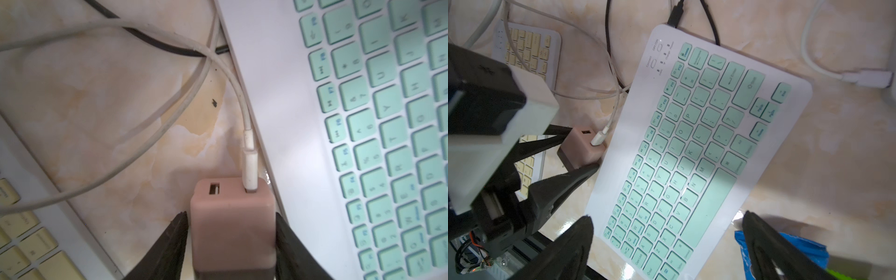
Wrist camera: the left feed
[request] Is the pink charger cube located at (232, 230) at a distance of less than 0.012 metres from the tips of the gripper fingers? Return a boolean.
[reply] False
